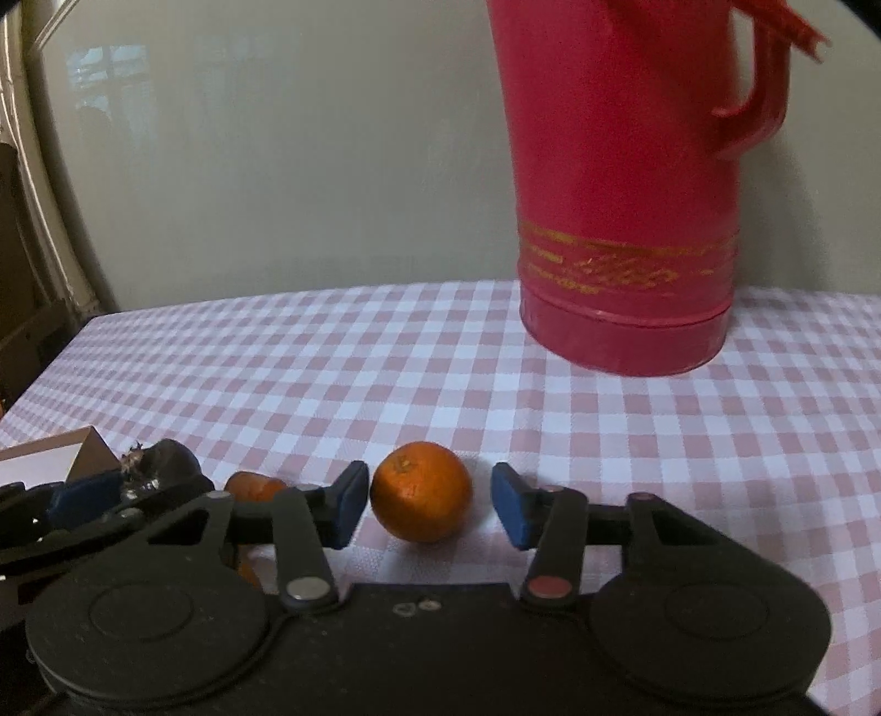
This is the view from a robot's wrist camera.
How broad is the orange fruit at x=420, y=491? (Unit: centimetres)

About 3.9 centimetres

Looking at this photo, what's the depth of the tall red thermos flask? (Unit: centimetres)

About 14.4 centimetres

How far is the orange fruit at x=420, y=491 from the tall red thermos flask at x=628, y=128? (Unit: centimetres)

About 17.9 centimetres

